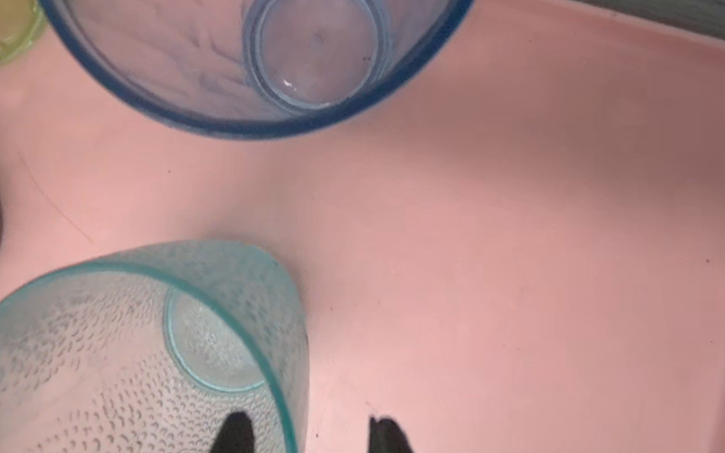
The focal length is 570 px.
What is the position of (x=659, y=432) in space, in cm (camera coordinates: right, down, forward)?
(11.1, 6.9, 24.0)

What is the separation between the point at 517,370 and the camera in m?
0.24

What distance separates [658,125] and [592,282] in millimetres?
63

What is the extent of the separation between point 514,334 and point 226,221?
0.399ft

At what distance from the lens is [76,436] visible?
16.9cm

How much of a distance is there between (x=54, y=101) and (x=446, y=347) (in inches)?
7.40

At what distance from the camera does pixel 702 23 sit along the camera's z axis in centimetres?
22.6

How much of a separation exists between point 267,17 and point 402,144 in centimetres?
7.4

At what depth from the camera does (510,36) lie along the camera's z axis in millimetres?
223

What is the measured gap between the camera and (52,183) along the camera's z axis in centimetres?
23.0

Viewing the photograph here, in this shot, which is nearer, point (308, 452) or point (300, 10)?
point (300, 10)

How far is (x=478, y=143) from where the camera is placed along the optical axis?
228 millimetres

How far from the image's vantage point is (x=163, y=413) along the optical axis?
208 mm

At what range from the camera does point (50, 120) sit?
0.23 metres

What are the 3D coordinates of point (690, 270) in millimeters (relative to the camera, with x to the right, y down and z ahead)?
(124, 13, 233)
